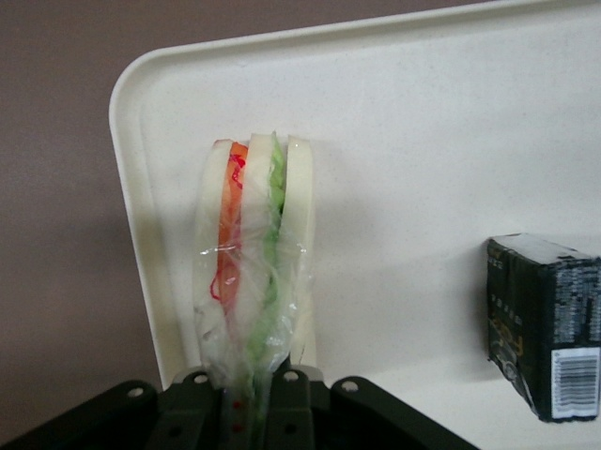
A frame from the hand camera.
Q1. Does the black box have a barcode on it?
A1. Yes, it does.

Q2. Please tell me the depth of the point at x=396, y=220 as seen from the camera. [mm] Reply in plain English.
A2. The estimated depth of the point at x=396, y=220 from the camera is 198 millimeters.

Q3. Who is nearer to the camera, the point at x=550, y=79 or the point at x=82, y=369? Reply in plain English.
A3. Of the two, the point at x=550, y=79 and the point at x=82, y=369, the one nearest the camera is the point at x=550, y=79.

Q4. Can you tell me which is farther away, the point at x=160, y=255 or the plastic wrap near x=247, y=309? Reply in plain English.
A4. Comparing how far the point at x=160, y=255 and the plastic wrap near x=247, y=309 are from the camera, the farther is the point at x=160, y=255.

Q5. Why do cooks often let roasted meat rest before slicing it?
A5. Resting helps the meat keep more of its juices when it is cut.

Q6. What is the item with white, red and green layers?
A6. It is a sandwich in clear plastic wrapping.

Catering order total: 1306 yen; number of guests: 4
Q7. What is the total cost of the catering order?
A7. 1306 yen

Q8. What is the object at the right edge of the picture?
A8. It is a small black box with printing on it.

